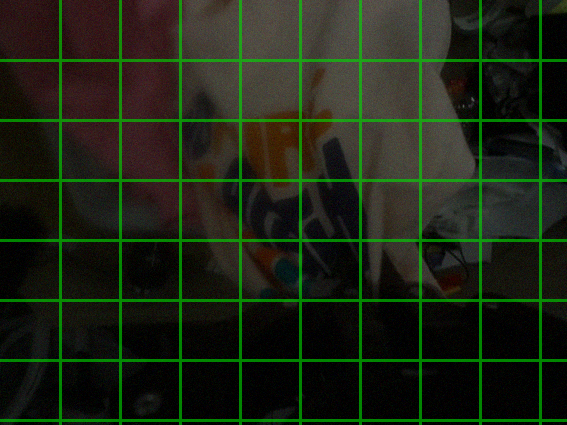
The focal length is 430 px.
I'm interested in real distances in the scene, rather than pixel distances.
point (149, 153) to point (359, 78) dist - 217 mm
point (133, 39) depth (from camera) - 350 mm
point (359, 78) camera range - 157 mm
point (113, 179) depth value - 464 mm
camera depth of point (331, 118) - 155 mm
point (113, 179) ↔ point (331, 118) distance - 368 mm
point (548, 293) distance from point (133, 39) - 1335 mm
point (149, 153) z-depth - 331 mm
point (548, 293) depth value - 1268 mm
